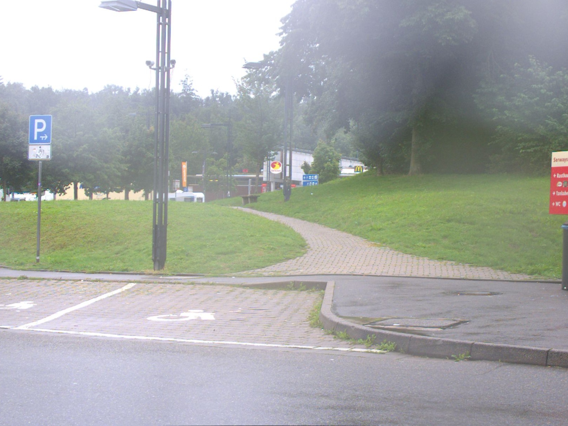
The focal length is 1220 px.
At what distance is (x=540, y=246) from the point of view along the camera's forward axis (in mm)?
27251

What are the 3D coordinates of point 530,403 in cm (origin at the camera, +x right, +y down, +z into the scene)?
(186, 142, 922)

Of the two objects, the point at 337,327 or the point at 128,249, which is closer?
the point at 337,327

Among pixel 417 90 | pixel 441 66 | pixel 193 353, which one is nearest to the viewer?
pixel 193 353

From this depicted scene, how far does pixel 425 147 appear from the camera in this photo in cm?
4649

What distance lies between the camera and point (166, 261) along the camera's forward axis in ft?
76.0

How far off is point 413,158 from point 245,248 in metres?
26.3

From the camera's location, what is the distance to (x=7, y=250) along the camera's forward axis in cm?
2841

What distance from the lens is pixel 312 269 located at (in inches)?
878

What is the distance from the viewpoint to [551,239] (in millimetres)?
27851

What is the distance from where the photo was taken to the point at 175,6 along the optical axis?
75.7 ft

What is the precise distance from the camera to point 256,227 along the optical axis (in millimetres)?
27615

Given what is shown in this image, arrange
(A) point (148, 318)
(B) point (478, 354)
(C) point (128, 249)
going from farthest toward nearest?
(C) point (128, 249) > (A) point (148, 318) > (B) point (478, 354)

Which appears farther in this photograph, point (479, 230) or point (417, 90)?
point (417, 90)

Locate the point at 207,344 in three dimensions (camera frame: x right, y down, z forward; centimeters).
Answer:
(-82, 140, 1304)

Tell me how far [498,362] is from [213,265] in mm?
13030

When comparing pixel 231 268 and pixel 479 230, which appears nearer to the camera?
pixel 231 268

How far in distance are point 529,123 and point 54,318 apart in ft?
91.4

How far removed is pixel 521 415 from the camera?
28.3 ft

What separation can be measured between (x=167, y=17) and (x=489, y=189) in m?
17.2

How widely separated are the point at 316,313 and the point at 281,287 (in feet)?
11.6

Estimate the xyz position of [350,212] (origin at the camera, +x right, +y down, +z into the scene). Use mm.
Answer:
(2011, -16, 36915)

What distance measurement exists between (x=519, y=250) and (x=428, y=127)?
20.2 meters
